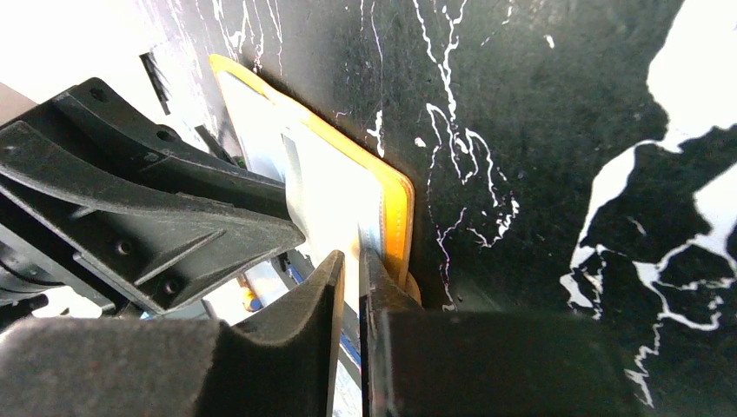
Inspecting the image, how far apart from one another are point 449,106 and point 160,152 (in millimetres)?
149

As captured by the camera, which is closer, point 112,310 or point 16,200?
point 16,200

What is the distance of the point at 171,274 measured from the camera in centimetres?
19.0

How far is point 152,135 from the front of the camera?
18.2 cm

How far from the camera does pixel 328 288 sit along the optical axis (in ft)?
0.34

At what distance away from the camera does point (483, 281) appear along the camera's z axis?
4.13 inches

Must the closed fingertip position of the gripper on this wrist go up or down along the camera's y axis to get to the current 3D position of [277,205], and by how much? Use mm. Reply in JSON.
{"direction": "up", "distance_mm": 21}

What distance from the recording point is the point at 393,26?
0.296 feet

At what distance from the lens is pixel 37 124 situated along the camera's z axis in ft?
0.52

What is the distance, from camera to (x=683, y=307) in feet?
0.20

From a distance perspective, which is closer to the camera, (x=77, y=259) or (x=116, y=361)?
(x=116, y=361)

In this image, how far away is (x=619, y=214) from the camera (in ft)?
0.21

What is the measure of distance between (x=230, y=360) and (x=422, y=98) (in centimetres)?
7.4

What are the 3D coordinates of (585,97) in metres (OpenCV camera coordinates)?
(0.035, -0.019, 0.061)

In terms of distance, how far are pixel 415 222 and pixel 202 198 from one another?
0.10 meters

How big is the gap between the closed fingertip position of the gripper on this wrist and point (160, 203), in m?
0.09

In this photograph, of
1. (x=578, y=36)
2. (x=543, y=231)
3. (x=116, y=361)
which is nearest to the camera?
(x=116, y=361)

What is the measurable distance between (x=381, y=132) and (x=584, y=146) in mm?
63

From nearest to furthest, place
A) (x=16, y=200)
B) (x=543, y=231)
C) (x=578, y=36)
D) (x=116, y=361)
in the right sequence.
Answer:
(x=116, y=361), (x=578, y=36), (x=543, y=231), (x=16, y=200)

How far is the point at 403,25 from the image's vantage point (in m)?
0.09

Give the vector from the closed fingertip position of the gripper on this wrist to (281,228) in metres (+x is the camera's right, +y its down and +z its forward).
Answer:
(-0.032, -0.010, 0.023)

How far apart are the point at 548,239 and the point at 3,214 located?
0.656 feet

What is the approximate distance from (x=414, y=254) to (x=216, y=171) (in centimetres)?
10.9

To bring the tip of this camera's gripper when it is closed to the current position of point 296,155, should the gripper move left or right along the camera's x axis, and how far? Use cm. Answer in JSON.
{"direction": "left", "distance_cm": 2.3}

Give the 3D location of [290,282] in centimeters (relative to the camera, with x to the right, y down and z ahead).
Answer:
(-7.7, 6.9, 37.2)

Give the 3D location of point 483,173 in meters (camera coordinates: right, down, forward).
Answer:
(0.026, -0.009, 0.087)
